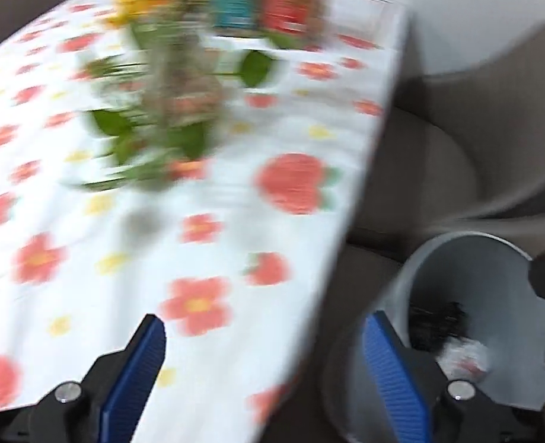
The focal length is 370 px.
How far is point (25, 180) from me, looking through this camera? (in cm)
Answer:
Maybe 35.3 cm.
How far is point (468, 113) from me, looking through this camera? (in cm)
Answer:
Maybe 80.8 cm.
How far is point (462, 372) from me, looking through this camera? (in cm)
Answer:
Maybe 43.4 cm.
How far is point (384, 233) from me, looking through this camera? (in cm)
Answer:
Maybe 68.0 cm.
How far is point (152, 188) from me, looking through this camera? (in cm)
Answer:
Maybe 35.4 cm.
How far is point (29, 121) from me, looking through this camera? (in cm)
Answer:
Maybe 41.4 cm.
